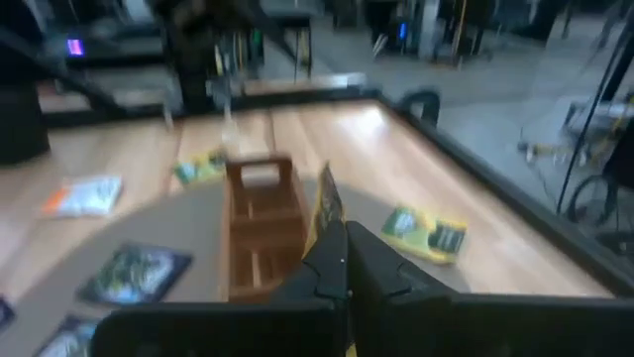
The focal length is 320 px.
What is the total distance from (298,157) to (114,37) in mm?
760

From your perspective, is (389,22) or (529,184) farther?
(389,22)

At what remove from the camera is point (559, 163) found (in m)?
2.086

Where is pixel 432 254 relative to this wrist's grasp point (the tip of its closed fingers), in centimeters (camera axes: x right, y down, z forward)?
(10.0, 5.3, 19.6)

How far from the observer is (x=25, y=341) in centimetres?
23.7

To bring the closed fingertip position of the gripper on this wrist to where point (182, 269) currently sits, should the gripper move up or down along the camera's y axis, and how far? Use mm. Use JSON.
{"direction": "down", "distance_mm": 63}

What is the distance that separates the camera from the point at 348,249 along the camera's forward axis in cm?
8.5

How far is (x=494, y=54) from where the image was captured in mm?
4686

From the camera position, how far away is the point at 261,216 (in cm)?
28.5

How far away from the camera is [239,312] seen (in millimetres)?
35

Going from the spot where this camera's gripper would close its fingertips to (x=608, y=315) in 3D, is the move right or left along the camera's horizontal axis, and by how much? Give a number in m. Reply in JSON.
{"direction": "right", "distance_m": 0.022}

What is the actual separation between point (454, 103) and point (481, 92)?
50.9 cm

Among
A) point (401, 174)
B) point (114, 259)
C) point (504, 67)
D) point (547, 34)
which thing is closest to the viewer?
point (114, 259)

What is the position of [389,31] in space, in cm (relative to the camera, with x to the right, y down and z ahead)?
(101.1, -202.2, 436.8)

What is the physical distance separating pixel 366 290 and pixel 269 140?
1.529ft

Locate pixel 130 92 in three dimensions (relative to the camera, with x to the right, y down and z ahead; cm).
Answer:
(-40.7, -19.0, 70.1)

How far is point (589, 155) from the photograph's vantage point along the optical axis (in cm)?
213.4

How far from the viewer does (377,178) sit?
16.81 inches

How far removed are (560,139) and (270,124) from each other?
2623mm

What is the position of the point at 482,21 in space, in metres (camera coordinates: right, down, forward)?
(2.111, -1.995, 4.023)

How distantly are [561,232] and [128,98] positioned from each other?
72.4 cm

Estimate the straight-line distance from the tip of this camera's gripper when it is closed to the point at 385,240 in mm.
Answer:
226

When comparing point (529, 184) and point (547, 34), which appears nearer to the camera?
point (529, 184)

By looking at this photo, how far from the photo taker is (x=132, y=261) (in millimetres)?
298

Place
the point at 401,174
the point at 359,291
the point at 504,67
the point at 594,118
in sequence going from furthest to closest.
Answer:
the point at 504,67
the point at 594,118
the point at 401,174
the point at 359,291

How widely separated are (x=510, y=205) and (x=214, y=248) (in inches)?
13.00
